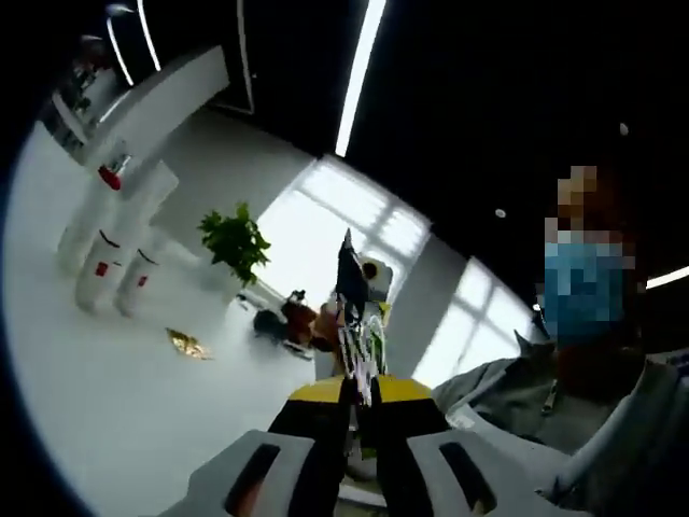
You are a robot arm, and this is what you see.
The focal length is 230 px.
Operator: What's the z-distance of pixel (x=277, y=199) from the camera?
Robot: 247 centimeters
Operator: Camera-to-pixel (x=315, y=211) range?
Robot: 255 centimeters
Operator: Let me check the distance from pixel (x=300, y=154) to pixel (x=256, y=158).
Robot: 59 centimeters
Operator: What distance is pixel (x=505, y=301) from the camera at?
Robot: 288 centimeters
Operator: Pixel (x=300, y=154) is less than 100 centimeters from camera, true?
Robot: No
